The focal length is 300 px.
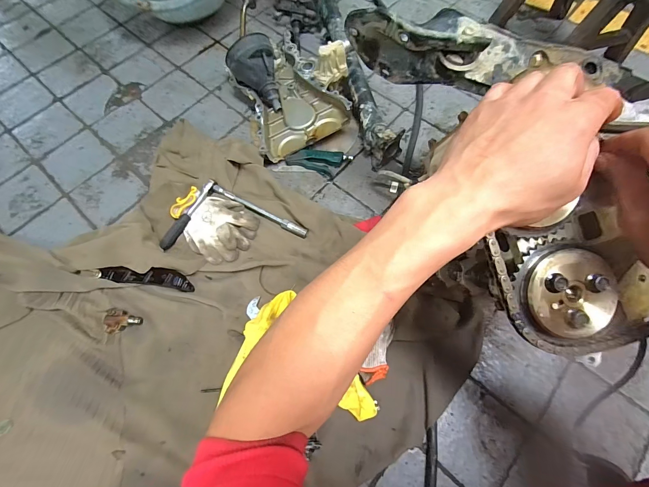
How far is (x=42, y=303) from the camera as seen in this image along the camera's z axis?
1.962 ft

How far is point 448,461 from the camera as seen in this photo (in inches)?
20.01

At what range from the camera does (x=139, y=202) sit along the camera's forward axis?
0.680 meters

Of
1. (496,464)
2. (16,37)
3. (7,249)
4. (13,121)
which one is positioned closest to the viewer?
(496,464)

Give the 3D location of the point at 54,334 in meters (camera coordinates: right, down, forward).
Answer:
(-0.520, 0.174, 0.579)

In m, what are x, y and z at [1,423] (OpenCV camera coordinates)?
(-0.557, 0.311, 0.519)

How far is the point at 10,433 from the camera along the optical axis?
52.1 cm

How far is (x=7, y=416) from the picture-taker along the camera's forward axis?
1.734ft

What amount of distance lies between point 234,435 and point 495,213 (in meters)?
0.232

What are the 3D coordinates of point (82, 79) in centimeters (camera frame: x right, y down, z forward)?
(-65.2, -44.3, 81.2)

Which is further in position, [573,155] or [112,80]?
[112,80]

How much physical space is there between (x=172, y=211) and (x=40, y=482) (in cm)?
50.5

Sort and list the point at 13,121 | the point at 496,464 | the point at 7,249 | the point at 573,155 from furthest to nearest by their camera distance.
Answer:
the point at 13,121 > the point at 7,249 > the point at 496,464 > the point at 573,155

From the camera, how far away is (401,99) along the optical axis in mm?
794

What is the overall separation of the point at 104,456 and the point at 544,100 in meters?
0.745

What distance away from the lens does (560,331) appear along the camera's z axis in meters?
0.242

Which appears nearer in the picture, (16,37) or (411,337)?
(411,337)

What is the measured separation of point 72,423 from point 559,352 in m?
0.725

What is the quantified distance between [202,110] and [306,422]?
80.2 cm

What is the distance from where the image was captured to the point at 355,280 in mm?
213

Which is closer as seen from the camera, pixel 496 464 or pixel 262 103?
pixel 496 464

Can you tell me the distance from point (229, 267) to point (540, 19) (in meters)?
1.060

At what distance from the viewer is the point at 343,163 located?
0.727 m
